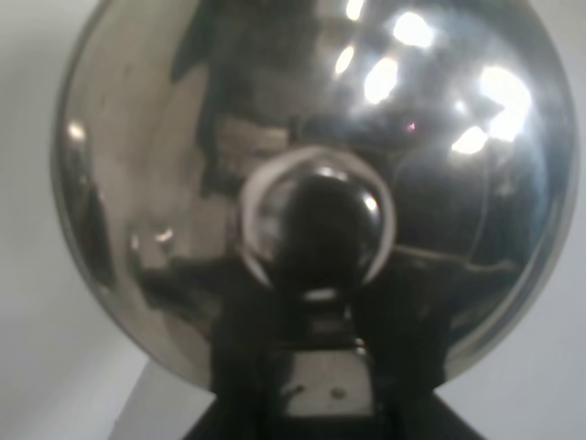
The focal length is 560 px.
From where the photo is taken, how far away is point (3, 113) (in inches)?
6.68

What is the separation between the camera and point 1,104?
16.8 centimetres
